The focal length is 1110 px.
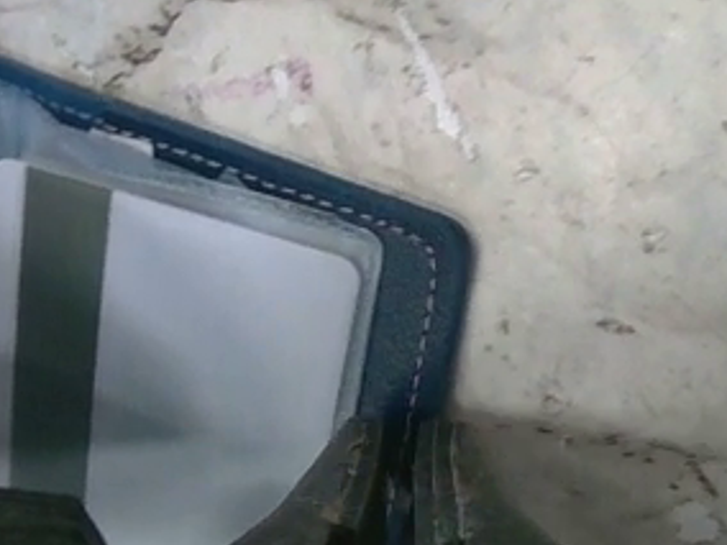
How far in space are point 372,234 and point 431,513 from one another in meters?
0.046

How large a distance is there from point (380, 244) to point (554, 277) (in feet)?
0.078

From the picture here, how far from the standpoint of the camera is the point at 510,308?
5.49 inches

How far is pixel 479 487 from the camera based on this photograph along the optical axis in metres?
0.115

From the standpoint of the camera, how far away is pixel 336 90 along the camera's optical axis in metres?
0.144

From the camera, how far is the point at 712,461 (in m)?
0.130

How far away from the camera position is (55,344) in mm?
169

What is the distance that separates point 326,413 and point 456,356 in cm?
2.1

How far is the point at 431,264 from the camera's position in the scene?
0.142 meters

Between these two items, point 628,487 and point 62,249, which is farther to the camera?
point 62,249

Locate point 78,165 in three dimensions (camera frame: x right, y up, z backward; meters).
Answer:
(-0.041, 0.015, -0.165)

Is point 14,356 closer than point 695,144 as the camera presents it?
No

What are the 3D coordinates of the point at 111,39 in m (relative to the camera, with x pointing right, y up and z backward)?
(-0.035, 0.033, -0.162)

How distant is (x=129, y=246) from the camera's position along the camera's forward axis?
0.160 metres

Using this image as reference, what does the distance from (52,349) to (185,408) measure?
23 mm

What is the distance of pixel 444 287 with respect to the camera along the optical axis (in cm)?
14.2

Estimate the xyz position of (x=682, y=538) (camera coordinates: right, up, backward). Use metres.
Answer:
(0.040, -0.034, -0.136)

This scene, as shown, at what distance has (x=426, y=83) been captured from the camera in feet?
0.447

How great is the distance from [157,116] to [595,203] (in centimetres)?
6.6
